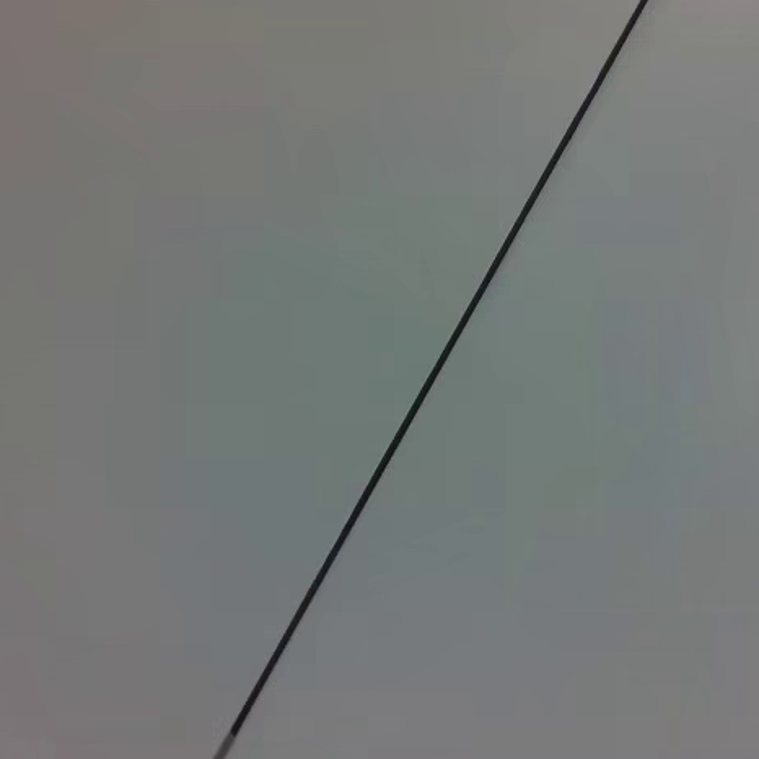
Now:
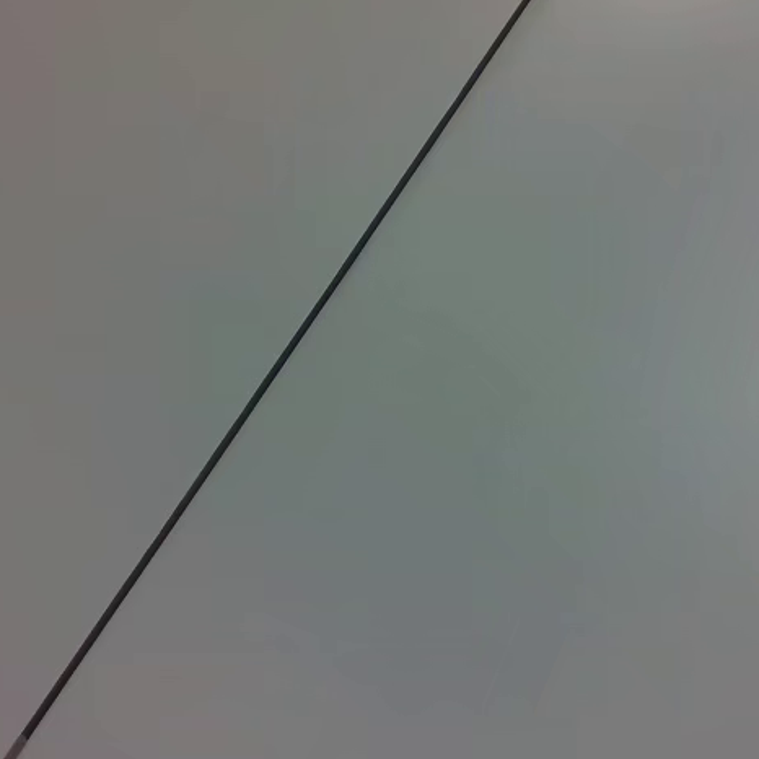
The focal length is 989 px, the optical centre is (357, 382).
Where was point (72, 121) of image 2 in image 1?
[225, 152]
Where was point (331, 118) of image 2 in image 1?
[468, 120]
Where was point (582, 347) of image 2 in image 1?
[743, 325]
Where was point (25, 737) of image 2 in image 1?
[232, 733]
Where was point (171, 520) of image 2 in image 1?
[349, 525]
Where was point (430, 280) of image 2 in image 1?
[580, 271]
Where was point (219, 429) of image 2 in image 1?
[385, 434]
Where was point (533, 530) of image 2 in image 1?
[706, 514]
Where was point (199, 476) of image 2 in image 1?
[371, 481]
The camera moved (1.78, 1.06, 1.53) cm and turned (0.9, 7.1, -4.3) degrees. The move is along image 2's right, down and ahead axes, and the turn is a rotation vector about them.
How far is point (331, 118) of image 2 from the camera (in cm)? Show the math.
Same point in image 1: (468, 120)
Lens distortion: small
With the camera's turn undone = (468, 120) rotated by (-0.9, -7.1, 4.3) degrees = (363, 143)
Parallax in x = 363 - 331 = 32 px
Pixels from centre = 363 - 357 = 6 px
Depth = (focal length * move right - pixels from centre * move ahead) / parallax = (989 * 1.78 - 6 * 1.53) / 32 = (1760.42 - 9.18) / 32 = 1751.24 / 32 = 54.7 cm
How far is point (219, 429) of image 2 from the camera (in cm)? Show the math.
Same point in image 1: (385, 434)
Lens distortion: small
With the camera's turn undone = (385, 434) rotated by (-0.9, -7.1, 4.3) degrees = (258, 447)
Parallax in x = 258 - 219 = 39 px
Pixels from centre = 258 - 357 = -99 px
Depth = (focal length * move right - pixels from centre * move ahead) / parallax = (989 * 1.78 - (-99) * 1.53) / 39 = (1760.42 - (-151.47)) / 39 = 1911.89 / 39 = 49.0 cm
